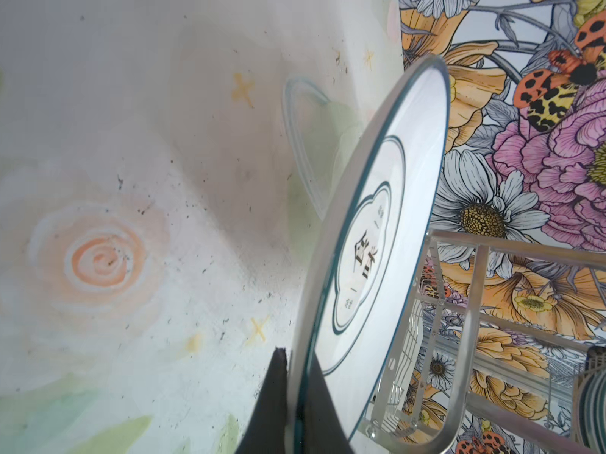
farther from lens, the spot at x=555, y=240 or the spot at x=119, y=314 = spot at x=555, y=240
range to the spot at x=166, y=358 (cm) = 16
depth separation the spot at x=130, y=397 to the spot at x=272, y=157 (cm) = 6
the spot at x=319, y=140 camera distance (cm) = 26
